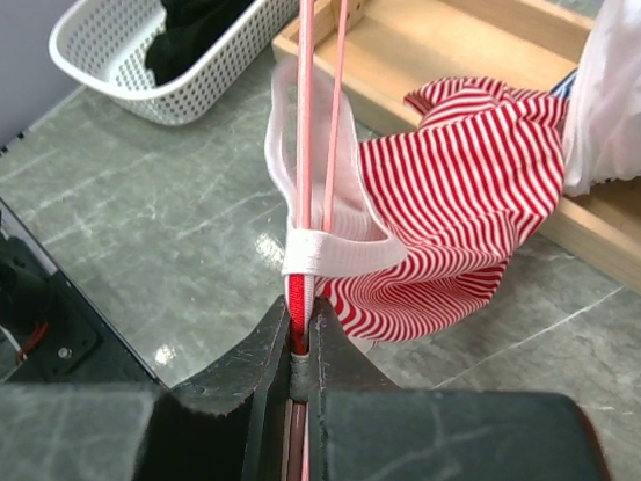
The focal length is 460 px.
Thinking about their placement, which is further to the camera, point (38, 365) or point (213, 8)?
point (213, 8)

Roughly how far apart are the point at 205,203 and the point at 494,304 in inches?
13.55

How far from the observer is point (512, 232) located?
1.312 ft

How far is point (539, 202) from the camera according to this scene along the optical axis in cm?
40.9

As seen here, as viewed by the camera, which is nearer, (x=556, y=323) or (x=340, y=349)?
(x=340, y=349)

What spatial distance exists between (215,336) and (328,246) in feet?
1.237

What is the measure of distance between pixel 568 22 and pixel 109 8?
600 mm

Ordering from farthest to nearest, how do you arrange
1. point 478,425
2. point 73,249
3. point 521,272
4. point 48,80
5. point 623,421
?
point 48,80, point 73,249, point 521,272, point 623,421, point 478,425

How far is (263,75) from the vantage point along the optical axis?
2.051 ft

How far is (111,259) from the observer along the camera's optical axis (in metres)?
0.537

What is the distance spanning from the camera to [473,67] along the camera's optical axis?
573mm

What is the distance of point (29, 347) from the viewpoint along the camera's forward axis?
1.608 feet

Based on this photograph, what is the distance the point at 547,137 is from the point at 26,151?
2.157ft

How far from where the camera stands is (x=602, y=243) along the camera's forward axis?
420 mm

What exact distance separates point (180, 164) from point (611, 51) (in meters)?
0.466

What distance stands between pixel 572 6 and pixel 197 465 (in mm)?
732

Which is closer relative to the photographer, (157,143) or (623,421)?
(623,421)

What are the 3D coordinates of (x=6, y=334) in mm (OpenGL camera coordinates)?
(-355, -106, -507)

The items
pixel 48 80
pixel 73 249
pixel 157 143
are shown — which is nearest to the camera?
pixel 73 249

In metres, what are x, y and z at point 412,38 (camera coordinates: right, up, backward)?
(0.122, 0.268, -0.609)

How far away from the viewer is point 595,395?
0.403m

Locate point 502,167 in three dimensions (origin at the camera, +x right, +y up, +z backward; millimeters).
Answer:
(165, 66, -413)

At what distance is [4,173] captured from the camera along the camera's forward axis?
62.2 cm
